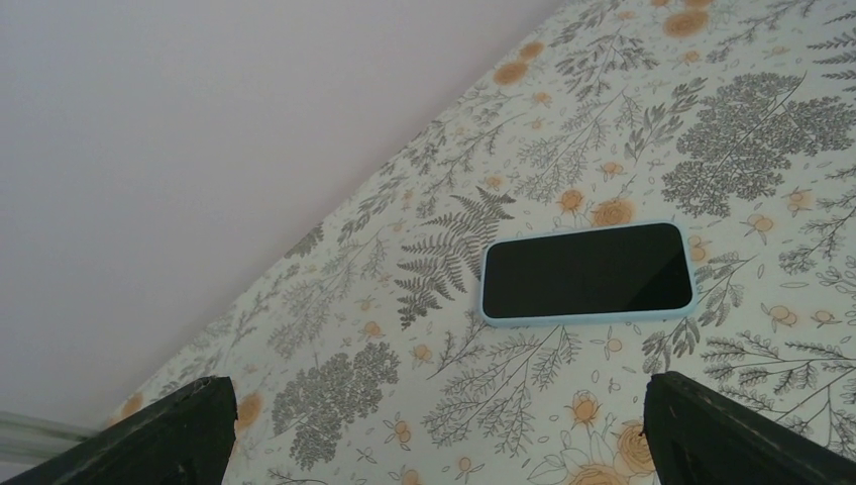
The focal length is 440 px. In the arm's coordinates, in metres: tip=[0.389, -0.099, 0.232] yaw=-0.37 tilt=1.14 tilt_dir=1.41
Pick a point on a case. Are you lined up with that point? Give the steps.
Case: pixel (678, 312)
Spot straight below the gripper: below the picture
Error right in the picture ≈ 0.077 m
Error up in the picture ≈ 0.107 m
Picture right, in the arm's axes = (cos(yaw), sin(yaw)) = (cos(-0.37), sin(-0.37)) = (0.932, -0.362)
Picture up, in the arm's axes = (-sin(yaw), cos(yaw)) = (0.362, 0.932)
Move = error right * picture right + error up * picture up = 0.077 * (0.932, -0.362) + 0.107 * (0.362, 0.932) = (0.110, 0.072) m
New position = tip + move = (0.389, -0.099) + (0.110, 0.072) = (0.499, -0.027) m
Length of the move = sqrt(0.110^2 + 0.072^2) = 0.131 m
Lined up (within 0.02 m)? 0.131 >= 0.02, so no
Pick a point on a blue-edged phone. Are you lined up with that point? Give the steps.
Blue-edged phone: pixel (605, 273)
Spot straight below the gripper: below the picture
Error right in the picture ≈ 0.040 m
Error up in the picture ≈ 0.145 m
Picture right, in the arm's axes = (cos(yaw), sin(yaw)) = (cos(-0.37), sin(-0.37)) = (0.932, -0.362)
Picture up, in the arm's axes = (-sin(yaw), cos(yaw)) = (0.362, 0.932)
Move = error right * picture right + error up * picture up = 0.040 * (0.932, -0.362) + 0.145 * (0.362, 0.932) = (0.090, 0.121) m
New position = tip + move = (0.389, -0.099) + (0.090, 0.121) = (0.479, 0.022) m
Length of the move = sqrt(0.090^2 + 0.121^2) = 0.151 m
Lined up (within 0.02 m)? 0.151 >= 0.02, so no
